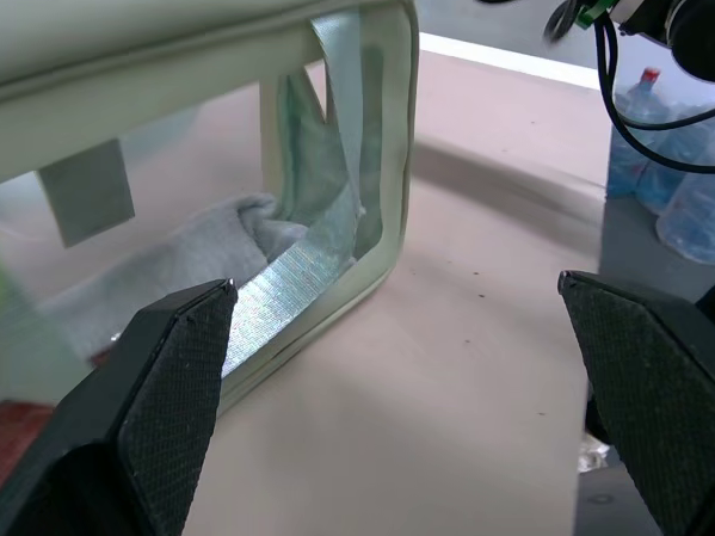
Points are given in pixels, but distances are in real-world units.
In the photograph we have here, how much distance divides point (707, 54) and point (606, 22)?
0.07 metres

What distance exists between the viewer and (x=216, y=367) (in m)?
0.09

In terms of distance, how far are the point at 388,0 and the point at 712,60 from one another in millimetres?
222

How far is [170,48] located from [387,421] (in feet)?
0.55

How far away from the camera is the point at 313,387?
222 mm

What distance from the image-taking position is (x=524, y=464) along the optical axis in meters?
0.20

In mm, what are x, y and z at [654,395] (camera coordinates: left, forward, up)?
(-45, 71, -20)

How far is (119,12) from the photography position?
0.11m

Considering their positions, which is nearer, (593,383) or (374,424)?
(593,383)

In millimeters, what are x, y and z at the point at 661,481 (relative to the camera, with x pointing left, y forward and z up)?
(-45, 69, -32)

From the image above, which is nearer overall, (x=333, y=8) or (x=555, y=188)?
(x=333, y=8)

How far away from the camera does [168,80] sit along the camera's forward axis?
0.13 metres

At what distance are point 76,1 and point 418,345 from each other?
198 mm

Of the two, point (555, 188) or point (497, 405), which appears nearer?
point (497, 405)

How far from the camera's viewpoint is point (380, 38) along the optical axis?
19.5cm

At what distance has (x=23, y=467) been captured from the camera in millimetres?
54

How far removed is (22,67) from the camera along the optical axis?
0.10 metres
